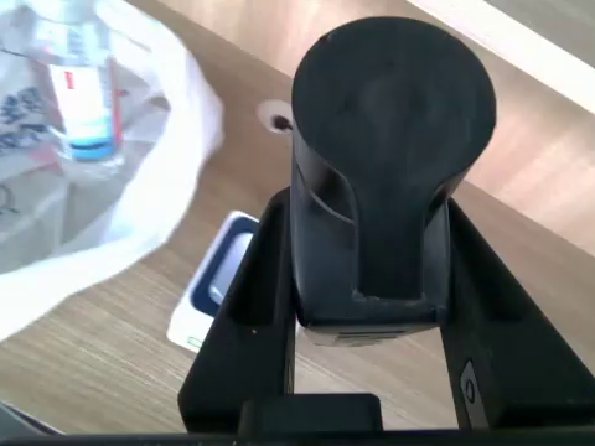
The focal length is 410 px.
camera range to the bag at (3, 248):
33.8 cm.
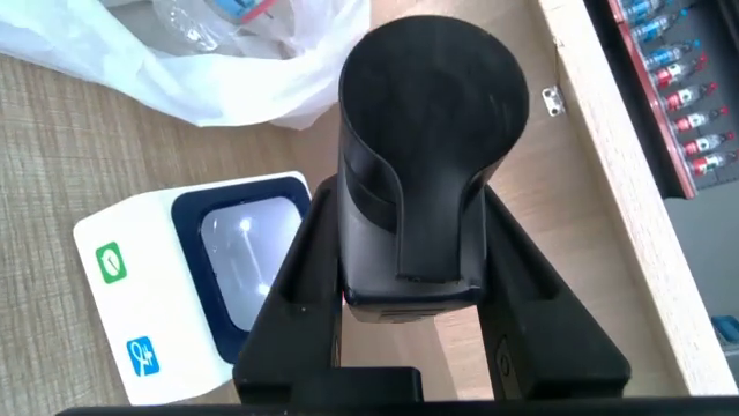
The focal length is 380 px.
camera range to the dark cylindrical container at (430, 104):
6.7 cm.
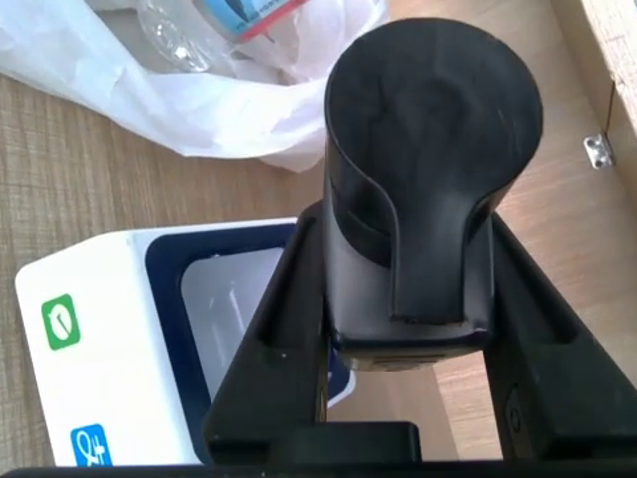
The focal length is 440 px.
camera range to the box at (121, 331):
14.9 cm.
